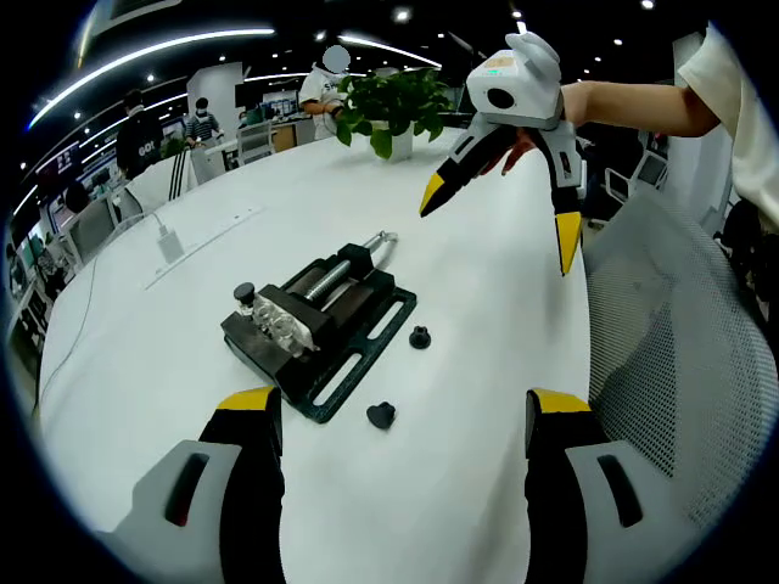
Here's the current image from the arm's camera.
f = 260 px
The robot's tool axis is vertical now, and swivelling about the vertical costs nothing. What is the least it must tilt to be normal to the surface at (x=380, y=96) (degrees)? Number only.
69
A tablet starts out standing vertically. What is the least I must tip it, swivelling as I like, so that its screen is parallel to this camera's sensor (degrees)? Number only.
42
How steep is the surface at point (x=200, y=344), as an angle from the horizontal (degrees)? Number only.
0
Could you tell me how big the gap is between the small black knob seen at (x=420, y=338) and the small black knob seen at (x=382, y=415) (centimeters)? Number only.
6
